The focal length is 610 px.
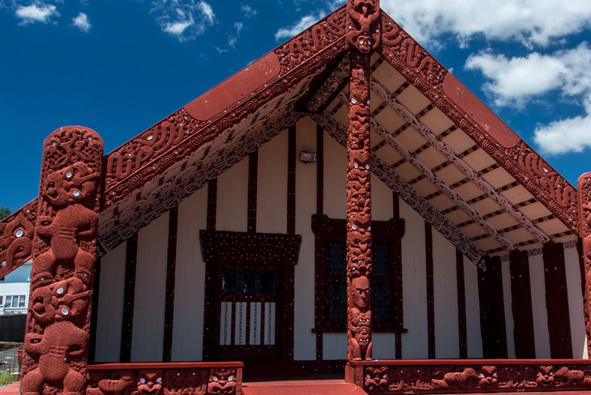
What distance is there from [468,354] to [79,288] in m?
7.76

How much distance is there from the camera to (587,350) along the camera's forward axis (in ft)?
29.3

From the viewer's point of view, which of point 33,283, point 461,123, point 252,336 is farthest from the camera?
point 252,336

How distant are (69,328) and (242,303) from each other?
4466mm

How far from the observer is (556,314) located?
996 cm

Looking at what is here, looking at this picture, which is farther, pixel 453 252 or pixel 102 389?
pixel 453 252

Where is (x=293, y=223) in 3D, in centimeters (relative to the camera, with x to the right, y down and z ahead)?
(-3, 49, 1155)

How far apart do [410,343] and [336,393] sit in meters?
4.62

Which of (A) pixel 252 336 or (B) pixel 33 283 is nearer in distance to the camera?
(B) pixel 33 283

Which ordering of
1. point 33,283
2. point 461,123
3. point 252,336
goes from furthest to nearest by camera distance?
1. point 252,336
2. point 461,123
3. point 33,283

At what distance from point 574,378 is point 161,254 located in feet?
22.7

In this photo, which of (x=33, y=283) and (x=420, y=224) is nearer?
(x=33, y=283)

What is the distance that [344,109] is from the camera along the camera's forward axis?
1106 cm

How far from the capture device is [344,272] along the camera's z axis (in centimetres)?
1161

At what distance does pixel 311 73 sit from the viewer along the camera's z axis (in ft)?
27.9

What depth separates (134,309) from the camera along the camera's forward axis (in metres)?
10.6

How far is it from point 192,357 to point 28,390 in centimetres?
412

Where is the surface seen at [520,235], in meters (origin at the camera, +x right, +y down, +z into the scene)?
(4.03, 0.69, 10.64)

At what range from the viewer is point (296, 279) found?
11.3m

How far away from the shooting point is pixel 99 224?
347 inches

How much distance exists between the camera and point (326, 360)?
11085 millimetres

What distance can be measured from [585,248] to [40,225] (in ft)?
24.1

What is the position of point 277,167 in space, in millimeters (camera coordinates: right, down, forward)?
(-337, -581, 11720)
